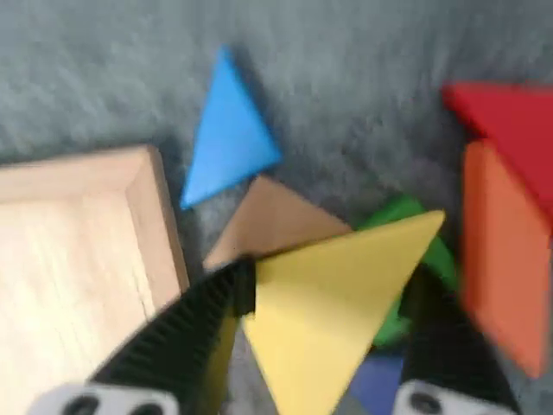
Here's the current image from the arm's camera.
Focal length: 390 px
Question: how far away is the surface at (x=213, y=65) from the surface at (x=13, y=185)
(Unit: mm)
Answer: 69

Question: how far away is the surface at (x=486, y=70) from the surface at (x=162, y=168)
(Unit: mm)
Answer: 99

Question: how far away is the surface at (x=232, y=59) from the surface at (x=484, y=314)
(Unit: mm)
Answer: 102

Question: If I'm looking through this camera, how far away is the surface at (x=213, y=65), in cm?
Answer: 11.5

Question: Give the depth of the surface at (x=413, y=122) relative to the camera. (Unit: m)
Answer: 0.117

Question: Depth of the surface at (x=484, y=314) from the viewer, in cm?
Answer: 11.1

